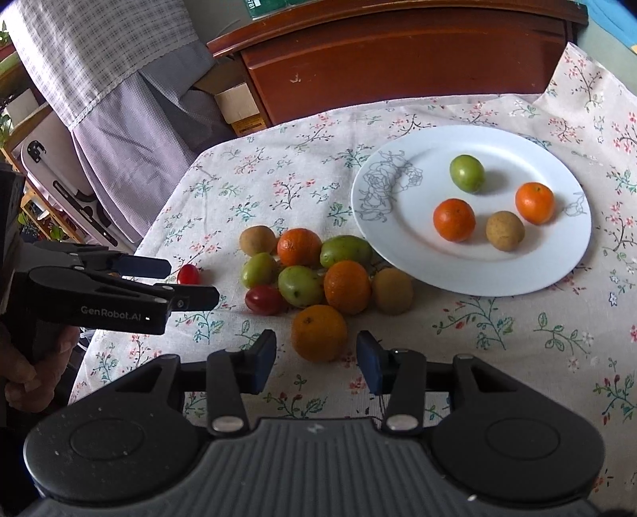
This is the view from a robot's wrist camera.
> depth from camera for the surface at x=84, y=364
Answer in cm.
23.5 cm
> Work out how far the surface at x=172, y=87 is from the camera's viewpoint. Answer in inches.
17.4 in
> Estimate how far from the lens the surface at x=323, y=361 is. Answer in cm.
16.5 cm
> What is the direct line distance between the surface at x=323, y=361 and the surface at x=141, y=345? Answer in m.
0.174 m
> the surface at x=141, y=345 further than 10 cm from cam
yep
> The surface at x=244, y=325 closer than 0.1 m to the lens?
nope
